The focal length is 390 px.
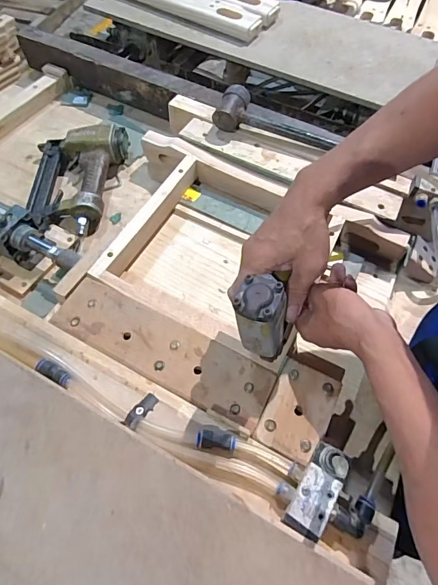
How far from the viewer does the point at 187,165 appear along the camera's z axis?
0.657m

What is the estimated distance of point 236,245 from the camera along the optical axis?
643 mm

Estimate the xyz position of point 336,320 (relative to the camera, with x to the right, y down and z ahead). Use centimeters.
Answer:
(12.5, 2.5, 41.6)

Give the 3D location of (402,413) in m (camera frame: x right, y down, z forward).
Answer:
(0.162, 0.103, 0.355)

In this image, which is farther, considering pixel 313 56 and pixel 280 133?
pixel 313 56

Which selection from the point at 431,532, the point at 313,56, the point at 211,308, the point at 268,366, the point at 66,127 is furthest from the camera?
the point at 66,127

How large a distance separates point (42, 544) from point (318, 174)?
1.298 feet

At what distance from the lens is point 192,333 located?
0.514 metres

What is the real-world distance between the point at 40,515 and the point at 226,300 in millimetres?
338

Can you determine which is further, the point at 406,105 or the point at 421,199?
the point at 421,199

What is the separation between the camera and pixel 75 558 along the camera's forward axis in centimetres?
33.1

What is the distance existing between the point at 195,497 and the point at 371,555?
0.186m

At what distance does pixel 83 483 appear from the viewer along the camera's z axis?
35.5 centimetres

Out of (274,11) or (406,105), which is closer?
(406,105)

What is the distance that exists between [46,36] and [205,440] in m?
0.881

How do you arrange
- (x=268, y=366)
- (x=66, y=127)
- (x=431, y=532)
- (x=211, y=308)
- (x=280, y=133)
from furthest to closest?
(x=66, y=127) > (x=280, y=133) > (x=211, y=308) > (x=268, y=366) > (x=431, y=532)

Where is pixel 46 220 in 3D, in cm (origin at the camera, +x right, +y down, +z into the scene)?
(-28.5, -12.6, 66.2)

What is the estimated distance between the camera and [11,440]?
371mm

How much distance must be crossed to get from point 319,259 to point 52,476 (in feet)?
0.992

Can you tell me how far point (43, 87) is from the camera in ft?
2.722

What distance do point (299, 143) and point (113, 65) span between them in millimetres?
434

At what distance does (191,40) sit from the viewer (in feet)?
2.509

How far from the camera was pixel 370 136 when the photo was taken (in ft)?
1.221
